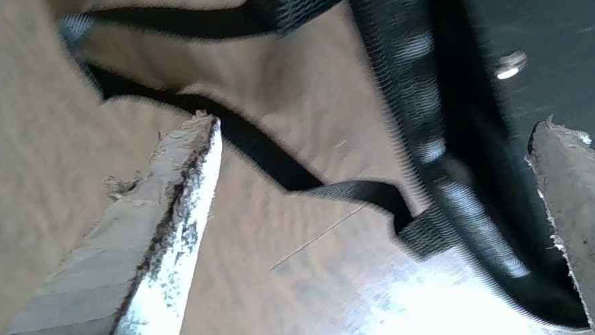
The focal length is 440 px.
Could you check which is nearer to the camera, the spot at (486, 193) or the spot at (53, 105)?

spot at (486, 193)

Work out which of the spot at (384, 22) and the spot at (50, 12) is closer to the camera.

spot at (384, 22)

Work out how far the spot at (431, 269) is from the spot at (498, 107). In meters, please. Round it.

0.27

